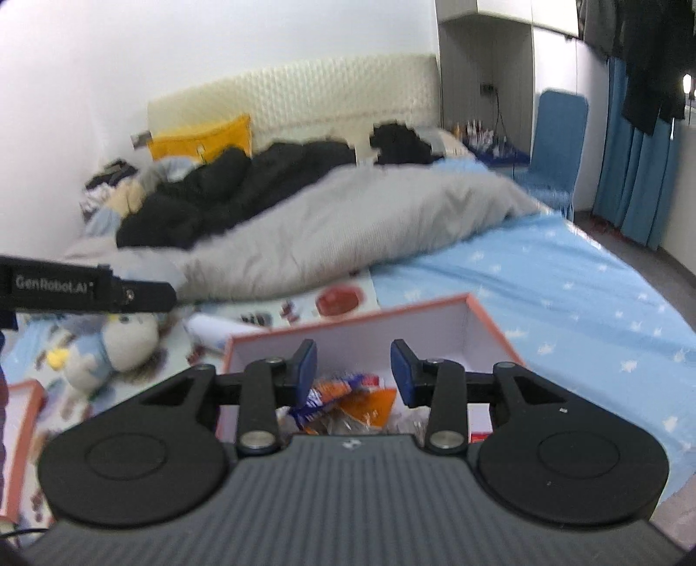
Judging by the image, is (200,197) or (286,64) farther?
(286,64)

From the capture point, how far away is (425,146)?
1.347m

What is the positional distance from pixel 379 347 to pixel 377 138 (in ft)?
4.061

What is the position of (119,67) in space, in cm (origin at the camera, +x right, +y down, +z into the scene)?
(-151.6, -131.3, 136.1)

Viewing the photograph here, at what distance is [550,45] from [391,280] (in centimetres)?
171.7

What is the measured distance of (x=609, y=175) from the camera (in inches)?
65.14

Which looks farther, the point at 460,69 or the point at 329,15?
the point at 460,69

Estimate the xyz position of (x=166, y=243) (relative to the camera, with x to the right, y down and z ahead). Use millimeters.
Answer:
(-481, -67, 732)

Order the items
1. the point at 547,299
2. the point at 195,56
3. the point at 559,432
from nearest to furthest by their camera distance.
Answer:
1. the point at 559,432
2. the point at 547,299
3. the point at 195,56

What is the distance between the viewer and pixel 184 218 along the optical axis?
75.2 centimetres

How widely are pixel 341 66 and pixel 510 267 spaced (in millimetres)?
1558

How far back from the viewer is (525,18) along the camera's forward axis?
1.119 m

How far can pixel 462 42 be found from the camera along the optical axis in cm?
156.3

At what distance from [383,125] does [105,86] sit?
1870 millimetres

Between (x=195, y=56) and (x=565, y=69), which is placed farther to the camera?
(x=195, y=56)

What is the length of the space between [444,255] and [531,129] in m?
1.377

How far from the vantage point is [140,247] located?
0.745 meters

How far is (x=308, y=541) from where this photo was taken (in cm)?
3.3

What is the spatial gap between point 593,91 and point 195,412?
2343 millimetres

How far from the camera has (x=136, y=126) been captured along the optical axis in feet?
5.300

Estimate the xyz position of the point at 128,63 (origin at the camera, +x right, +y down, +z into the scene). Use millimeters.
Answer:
(-1445, -1322, 1370)

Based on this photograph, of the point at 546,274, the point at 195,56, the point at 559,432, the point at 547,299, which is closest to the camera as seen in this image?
the point at 559,432

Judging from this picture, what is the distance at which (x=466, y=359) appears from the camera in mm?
468
